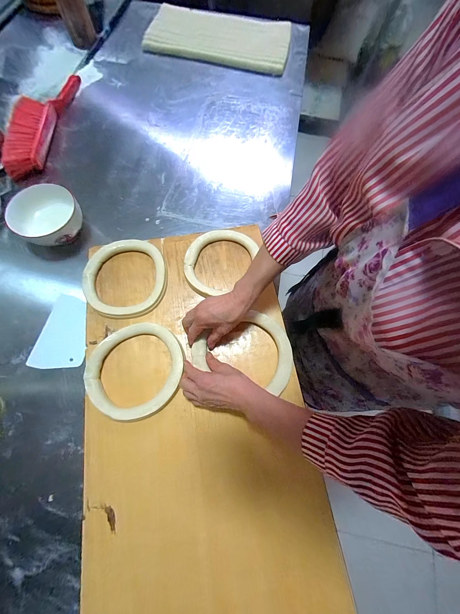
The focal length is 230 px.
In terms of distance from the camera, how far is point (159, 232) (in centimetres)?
55.8

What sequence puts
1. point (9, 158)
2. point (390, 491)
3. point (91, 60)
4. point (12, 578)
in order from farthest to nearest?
point (91, 60) > point (9, 158) > point (12, 578) > point (390, 491)

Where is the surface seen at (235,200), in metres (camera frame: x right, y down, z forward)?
(0.015, -0.274, 0.593)

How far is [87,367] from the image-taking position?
0.430 metres

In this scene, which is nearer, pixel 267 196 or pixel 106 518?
pixel 106 518

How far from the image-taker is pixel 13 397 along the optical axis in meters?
0.438

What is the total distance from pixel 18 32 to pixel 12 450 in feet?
4.345

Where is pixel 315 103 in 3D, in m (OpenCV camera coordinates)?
(0.676, -1.617, 1.825)

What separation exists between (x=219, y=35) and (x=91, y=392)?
46.62 inches

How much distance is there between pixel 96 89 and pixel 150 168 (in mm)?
403

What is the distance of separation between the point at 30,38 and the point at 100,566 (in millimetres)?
1550

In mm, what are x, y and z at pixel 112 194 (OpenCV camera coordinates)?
(-302, -289, 590)

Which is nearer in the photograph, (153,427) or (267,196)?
(153,427)

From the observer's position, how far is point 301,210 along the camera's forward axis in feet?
1.066

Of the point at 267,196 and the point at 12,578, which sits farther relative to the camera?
the point at 267,196

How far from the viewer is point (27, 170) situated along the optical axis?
0.585 m

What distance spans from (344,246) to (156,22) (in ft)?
3.937

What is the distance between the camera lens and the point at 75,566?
365mm

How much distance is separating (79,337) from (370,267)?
519 millimetres

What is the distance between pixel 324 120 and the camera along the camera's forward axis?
1751 mm

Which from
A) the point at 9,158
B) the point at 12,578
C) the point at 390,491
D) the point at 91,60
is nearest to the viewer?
the point at 390,491

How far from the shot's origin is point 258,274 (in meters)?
0.379

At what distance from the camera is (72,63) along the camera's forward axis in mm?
777
